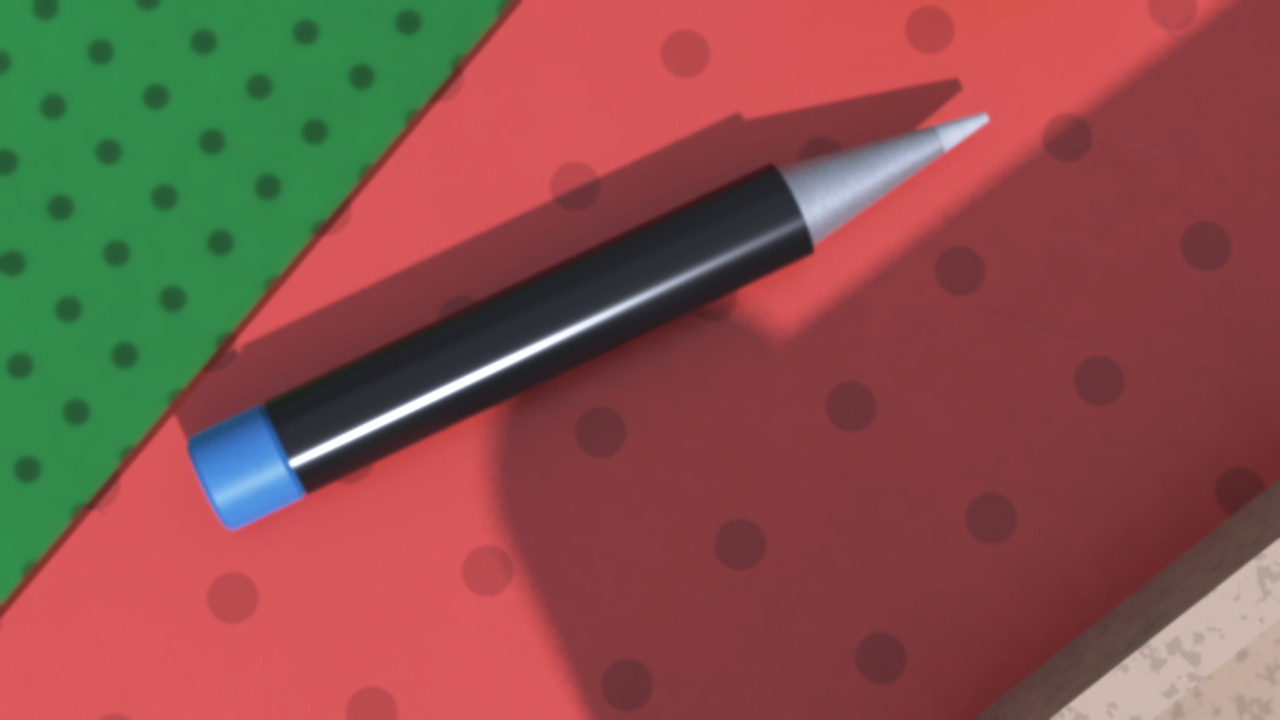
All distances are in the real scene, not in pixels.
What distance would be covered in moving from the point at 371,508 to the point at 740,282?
0.072 meters

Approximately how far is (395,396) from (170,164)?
2.470 feet

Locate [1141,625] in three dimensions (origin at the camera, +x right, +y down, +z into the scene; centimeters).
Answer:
(7.4, 3.9, 38.2)

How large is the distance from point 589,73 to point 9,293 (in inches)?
29.22

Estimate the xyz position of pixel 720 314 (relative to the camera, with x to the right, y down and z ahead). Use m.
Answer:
(0.014, -0.008, 0.439)

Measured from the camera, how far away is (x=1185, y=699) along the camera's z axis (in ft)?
1.406

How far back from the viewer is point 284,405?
0.420 metres

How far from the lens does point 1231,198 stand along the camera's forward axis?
444mm

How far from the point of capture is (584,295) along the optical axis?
0.422 m

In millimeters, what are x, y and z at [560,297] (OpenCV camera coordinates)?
(-13, -10, 422)

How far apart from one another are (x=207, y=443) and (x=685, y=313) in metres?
0.081

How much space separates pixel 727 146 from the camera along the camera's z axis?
17.46 inches

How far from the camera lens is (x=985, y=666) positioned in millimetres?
432

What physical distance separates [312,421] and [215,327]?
2.400 feet

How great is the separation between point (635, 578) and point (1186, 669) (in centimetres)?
10.7

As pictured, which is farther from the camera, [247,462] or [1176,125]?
[1176,125]

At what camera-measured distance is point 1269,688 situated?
0.429 m

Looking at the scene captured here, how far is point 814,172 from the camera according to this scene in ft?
1.406

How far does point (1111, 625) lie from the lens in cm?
41.2
